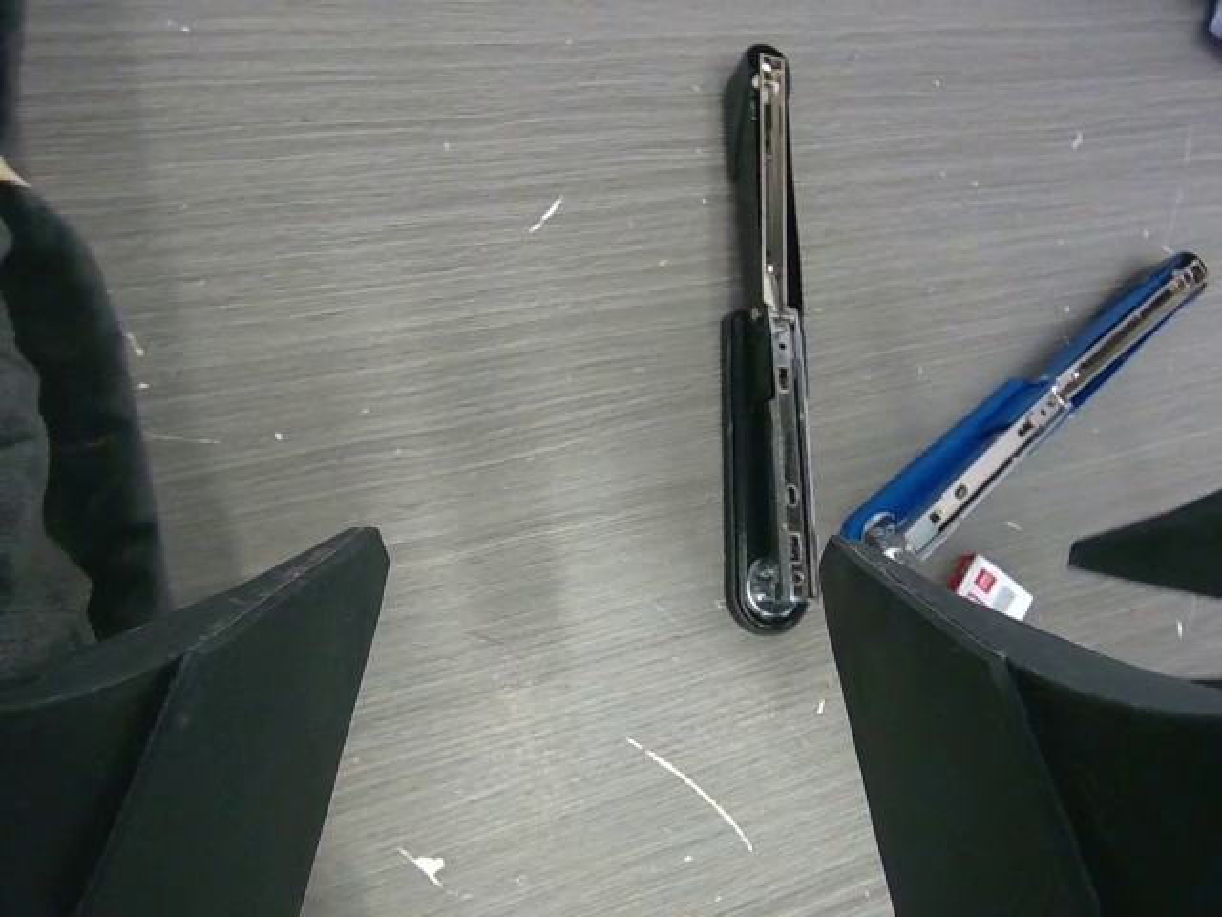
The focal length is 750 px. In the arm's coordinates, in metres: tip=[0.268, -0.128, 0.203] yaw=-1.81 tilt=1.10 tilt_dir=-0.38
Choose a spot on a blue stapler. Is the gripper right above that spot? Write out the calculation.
Blue stapler: pixel (909, 516)
Spot straight below the gripper: (491, 582)
Gap right in the picture: about 0.200 m
Gap up in the picture: about 0.034 m
Picture right, in the arm's axes = (cos(yaw), sin(yaw)) = (cos(-1.81), sin(-1.81)) = (-0.237, -0.972)
Picture up, in the arm's axes = (-sin(yaw), cos(yaw)) = (0.972, -0.237)
Move = gap right * picture right + gap up * picture up = 0.200 * (-0.237, -0.972) + 0.034 * (0.972, -0.237) = (-0.014, -0.202) m
Goal = tip + move = (0.268, -0.128) + (-0.014, -0.202) = (0.254, -0.330) m
Distance to move = sqrt((-0.014)^2 + (-0.202)^2) = 0.202 m
Lined up (within 0.02 m)? 0.202 >= 0.02, so no
